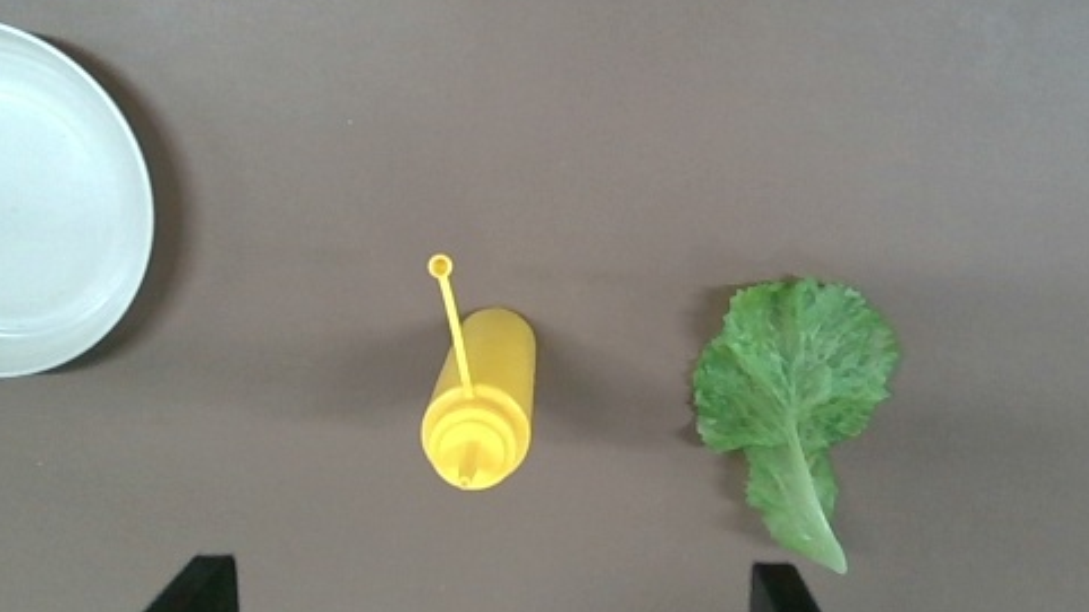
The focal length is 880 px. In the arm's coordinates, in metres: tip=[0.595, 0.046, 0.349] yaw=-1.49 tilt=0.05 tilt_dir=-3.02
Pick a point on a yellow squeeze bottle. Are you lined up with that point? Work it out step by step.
Yellow squeeze bottle: at (480, 407)
Going straight down, the gripper lands at: (533, 266)
Error right in the picture: about -0.021 m
Error up in the picture: about -0.036 m
Picture right, in the arm's axes = (cos(yaw), sin(yaw)) = (cos(-1.49), sin(-1.49)) = (0.081, -0.997)
Picture up, in the arm's axes = (-sin(yaw), cos(yaw)) = (0.997, 0.081)
Move = error right * picture right + error up * picture up = -0.021 * (0.081, -0.997) + (-0.036) * (0.997, 0.081) = (-0.038, 0.018) m
New position = tip + move = (0.595, 0.046) + (-0.038, 0.018) = (0.557, 0.064) m
Length of the move = sqrt((-0.038)^2 + 0.018^2) = 0.042 m
Lined up (within 0.02 m)? 0.042 >= 0.02, so no
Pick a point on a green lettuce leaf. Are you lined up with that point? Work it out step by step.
Green lettuce leaf: at (791, 382)
Going straight down, the gripper lands at: (533, 266)
Error right in the picture: about 0.148 m
Error up in the picture: about -0.067 m
Picture right, in the arm's axes = (cos(yaw), sin(yaw)) = (cos(-1.49), sin(-1.49)) = (0.081, -0.997)
Picture up, in the arm's axes = (-sin(yaw), cos(yaw)) = (0.997, 0.081)
Move = error right * picture right + error up * picture up = 0.148 * (0.081, -0.997) + (-0.067) * (0.997, 0.081) = (-0.055, -0.153) m
New position = tip + move = (0.595, 0.046) + (-0.055, -0.153) = (0.540, -0.107) m
Length of the move = sqrt((-0.055)^2 + (-0.153)^2) = 0.163 m
Lined up (within 0.02 m)? 0.163 >= 0.02, so no
